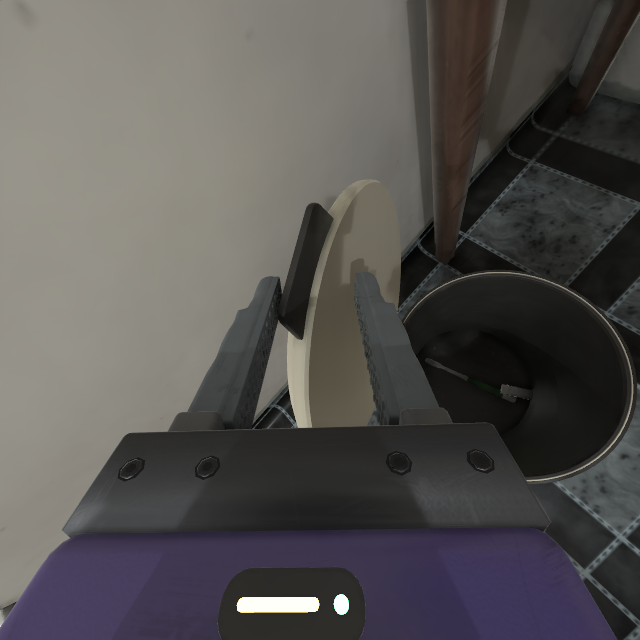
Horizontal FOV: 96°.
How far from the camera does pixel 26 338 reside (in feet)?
0.84

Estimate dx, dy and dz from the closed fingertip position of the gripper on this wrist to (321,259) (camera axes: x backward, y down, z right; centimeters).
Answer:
(0.0, -1.6, 0.2)

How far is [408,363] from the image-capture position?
0.09m

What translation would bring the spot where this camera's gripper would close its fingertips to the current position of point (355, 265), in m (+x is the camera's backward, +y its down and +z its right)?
(-0.045, -0.021, 0.027)

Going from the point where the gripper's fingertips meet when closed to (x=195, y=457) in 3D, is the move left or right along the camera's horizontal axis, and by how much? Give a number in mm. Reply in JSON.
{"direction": "left", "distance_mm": 24}

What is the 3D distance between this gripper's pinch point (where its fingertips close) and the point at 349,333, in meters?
0.07

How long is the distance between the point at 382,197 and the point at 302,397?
0.18m

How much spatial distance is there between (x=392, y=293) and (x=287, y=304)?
22.2 centimetres

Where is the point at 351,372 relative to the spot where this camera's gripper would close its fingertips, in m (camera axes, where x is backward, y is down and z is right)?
(-0.075, 0.063, 0.028)

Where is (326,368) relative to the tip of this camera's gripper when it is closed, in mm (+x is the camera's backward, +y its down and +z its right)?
(-25, 51, 6)

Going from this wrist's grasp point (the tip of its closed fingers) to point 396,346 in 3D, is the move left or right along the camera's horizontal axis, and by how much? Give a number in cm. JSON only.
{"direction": "right", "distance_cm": 2.8}

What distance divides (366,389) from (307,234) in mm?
194

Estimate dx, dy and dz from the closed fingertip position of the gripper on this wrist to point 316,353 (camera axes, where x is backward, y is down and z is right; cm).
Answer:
(-0.7, 3.9, -0.1)

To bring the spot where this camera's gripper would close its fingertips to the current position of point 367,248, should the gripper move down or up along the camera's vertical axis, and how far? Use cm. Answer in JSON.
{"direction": "up", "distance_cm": 3.9}

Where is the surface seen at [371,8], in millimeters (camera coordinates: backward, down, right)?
(-279, -301, 50)

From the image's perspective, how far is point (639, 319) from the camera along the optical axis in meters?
0.57

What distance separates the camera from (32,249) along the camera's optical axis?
21.9cm

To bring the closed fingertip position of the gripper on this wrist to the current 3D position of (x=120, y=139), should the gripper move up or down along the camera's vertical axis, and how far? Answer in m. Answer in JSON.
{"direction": "up", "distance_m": 0.115}

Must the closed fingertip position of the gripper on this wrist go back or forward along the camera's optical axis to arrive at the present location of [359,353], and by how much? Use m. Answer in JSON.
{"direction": "forward", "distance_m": 0.088}

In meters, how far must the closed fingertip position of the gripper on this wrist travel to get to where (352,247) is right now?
0.05
